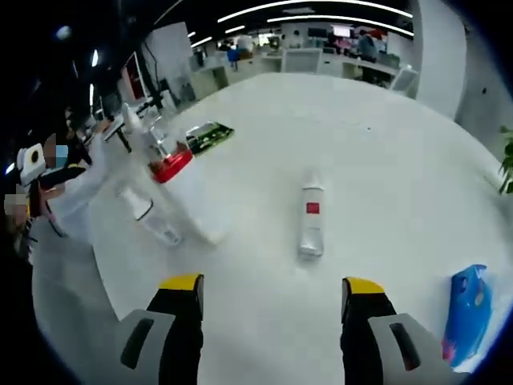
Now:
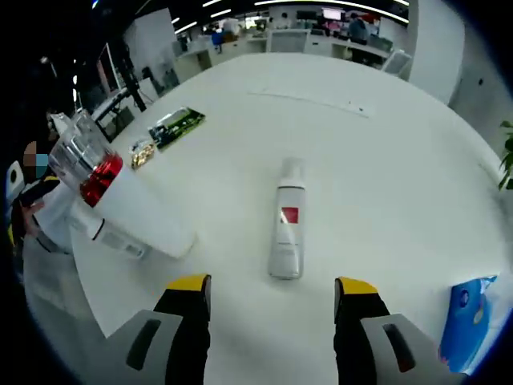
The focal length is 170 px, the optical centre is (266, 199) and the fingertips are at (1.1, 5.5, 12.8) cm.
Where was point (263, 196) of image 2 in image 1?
[288, 197]
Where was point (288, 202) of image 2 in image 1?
[310, 199]
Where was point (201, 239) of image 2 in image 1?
[234, 231]
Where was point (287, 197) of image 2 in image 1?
[309, 196]
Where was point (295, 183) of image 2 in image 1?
[315, 185]
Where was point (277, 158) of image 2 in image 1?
[299, 167]
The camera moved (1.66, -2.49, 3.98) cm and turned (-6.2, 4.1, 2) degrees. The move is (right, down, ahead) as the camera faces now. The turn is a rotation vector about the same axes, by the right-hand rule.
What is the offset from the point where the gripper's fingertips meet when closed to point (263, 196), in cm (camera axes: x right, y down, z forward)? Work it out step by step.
In image 1: (288, 197)
Lens distortion: small
Corrected for the turn = (288, 197) rotated by (6.2, -4.1, -2) degrees = (275, 178)
Parallax in y = 178 − 196 = -18 px
Pixels from centre = 178 − 199 = -21 px
Depth = (focal length × move down − pixels from centre × move ahead) ÷ parallax = (170 × (-2.49) − (-21) × 3.98) ÷ (-18) = (-423.3 − (-83.58)) ÷ (-18) = -339.72 ÷ (-18) = 18.9 cm
Right of the camera = (x − centre x) × depth ÷ focal length = (263 − 266) × 18.9 ÷ 170 = -0.3 cm
Down from the camera = (y − centre y) × depth ÷ focal length = (196 − 199) × 18.9 ÷ 170 = -0.3 cm
Offset = (right, down, depth) − fingertips = (-0.3, -0.3, 18.9) − (1.1, 5.5, 12.8) = (-1.4, -5.8, 6.1) cm
If I closed now, would that point be between the fingertips? no
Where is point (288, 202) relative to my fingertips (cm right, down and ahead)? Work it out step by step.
In image 1: (310, 199)
Lens distortion: small
Corrected for the turn = (310, 199) rotated by (6.2, -4.1, -2) degrees = (297, 179)
Parallax in y = 179 − 202 = -23 px
Pixels from centre = 179 − 199 = -20 px
Depth = (focal length × move down − pixels from centre × move ahead) ÷ parallax = (170 × (-2.49) − (-20) × 3.98) ÷ (-23) = (-423.3 − (-79.6)) ÷ (-23) = -343.7 ÷ (-23) = 14.9 cm
Right of the camera = (x − centre x) × depth ÷ focal length = (288 − 266) × 14.9 ÷ 170 = 1.9 cm
Down from the camera = (y − centre y) × depth ÷ focal length = (202 − 199) × 14.9 ÷ 170 = 0.3 cm
Offset = (right, down, depth) − fingertips = (1.9, 0.3, 14.9) − (1.1, 5.5, 12.8) = (0.8, -5.2, 2.1) cm
If I closed now, would that point be between the fingertips? no
